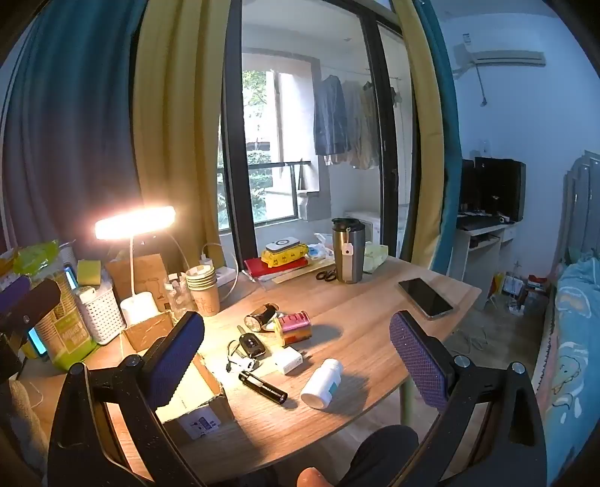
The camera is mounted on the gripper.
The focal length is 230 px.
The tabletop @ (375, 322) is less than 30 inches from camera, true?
yes

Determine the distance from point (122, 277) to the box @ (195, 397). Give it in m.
approximately 0.364 metres

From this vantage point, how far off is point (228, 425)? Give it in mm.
approximately 243 millimetres

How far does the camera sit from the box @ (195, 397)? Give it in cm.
approximately 28.5 centimetres

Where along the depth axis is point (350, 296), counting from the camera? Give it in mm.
approximately 554 millimetres

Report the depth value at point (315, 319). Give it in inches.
approximately 19.0 inches

